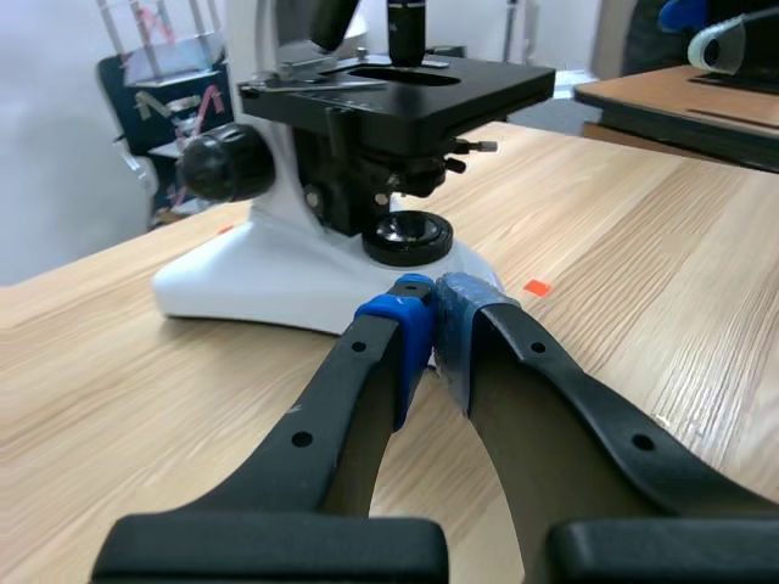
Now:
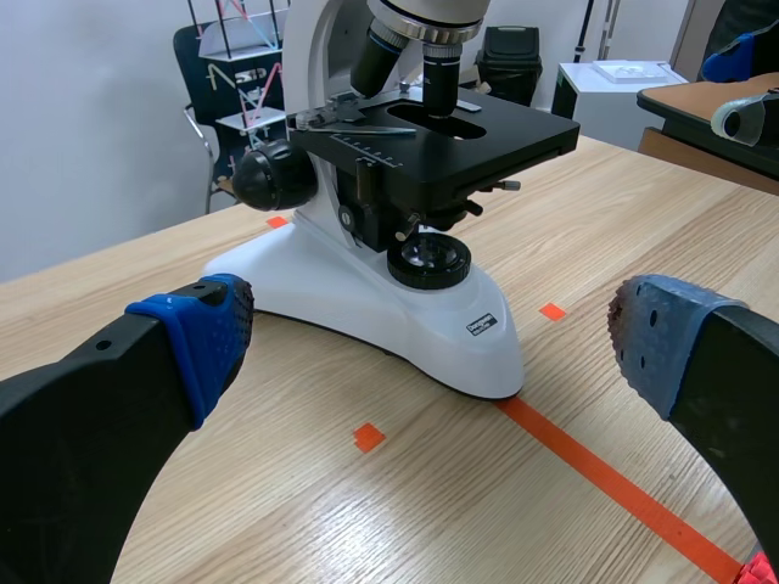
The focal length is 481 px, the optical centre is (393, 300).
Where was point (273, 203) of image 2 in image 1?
[228, 193]
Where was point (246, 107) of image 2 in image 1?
[181, 136]
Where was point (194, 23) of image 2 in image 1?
[116, 53]
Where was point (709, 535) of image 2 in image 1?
[753, 487]
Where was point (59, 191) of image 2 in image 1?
out of view
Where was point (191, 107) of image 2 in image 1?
[123, 138]
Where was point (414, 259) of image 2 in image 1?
[392, 236]
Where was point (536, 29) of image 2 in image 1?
[462, 48]
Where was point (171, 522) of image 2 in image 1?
hidden
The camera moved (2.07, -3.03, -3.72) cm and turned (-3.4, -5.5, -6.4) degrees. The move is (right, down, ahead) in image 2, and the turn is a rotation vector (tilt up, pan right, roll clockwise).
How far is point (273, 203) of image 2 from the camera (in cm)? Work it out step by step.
Same point in image 1: (228, 193)
Lens distortion: small
Without the rotation = (228, 193) rotated by (3.4, 5.5, 6.4) degrees = (290, 151)
Disparity in y = 151 − 203 = -52 px
Pixels from centre = 151 − 300 = -149 px
Depth = (focal length × move down − pixels from centre × move ahead) / disparity = (481 × (-3.03) − (-149) × (-3.72)) / (-52) = (-1457.43 − 554.28) / (-52) = -2011.71 / (-52) = 38.7 cm
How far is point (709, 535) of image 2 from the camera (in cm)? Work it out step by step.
Same point in image 1: (753, 487)
Lens distortion: small
Without the rotation = (753, 487) rotated by (3.4, 5.5, 6.4) degrees = (797, 511)
Disparity in x = 797 − 709 = 88 px
Pixels from centre = 797 − 393 = 404 px
Depth = (focal length × move right − pixels from centre × move ahead) / disparity = (481 × 2.07 − 404 × (-3.72)) / 88 = (995.67 − (-1502.88)) / 88 = 2498.55 / 88 = 28.4 cm
